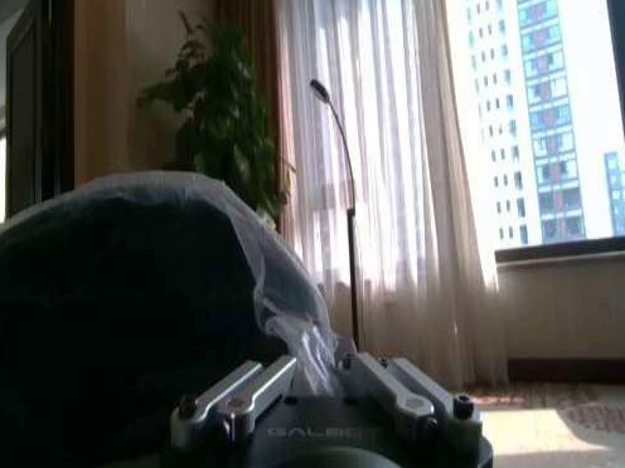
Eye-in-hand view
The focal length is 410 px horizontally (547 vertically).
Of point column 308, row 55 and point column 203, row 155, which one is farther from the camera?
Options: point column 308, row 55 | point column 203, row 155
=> point column 308, row 55
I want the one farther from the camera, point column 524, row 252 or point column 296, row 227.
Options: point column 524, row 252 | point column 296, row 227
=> point column 296, row 227
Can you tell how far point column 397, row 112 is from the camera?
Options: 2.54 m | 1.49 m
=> 2.54 m
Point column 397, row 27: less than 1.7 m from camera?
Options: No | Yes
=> No
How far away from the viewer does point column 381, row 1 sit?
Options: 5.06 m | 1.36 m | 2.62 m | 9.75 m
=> 2.62 m
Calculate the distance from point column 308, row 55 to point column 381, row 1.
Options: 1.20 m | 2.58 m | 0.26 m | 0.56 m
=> 0.56 m
